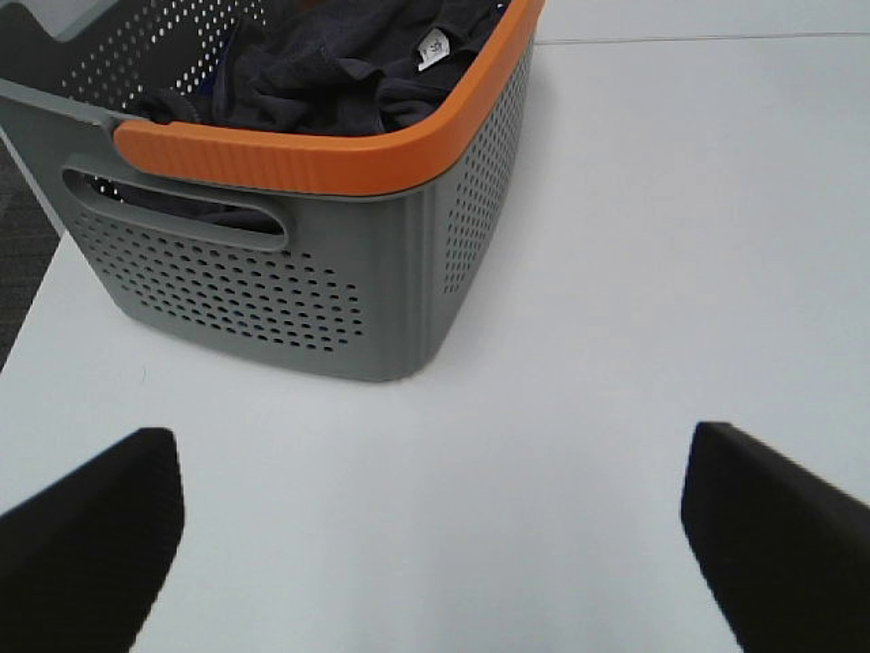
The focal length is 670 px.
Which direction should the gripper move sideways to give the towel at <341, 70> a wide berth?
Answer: Right
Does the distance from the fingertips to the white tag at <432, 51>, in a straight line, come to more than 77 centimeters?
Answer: No
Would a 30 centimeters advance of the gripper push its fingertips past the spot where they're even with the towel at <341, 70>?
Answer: No
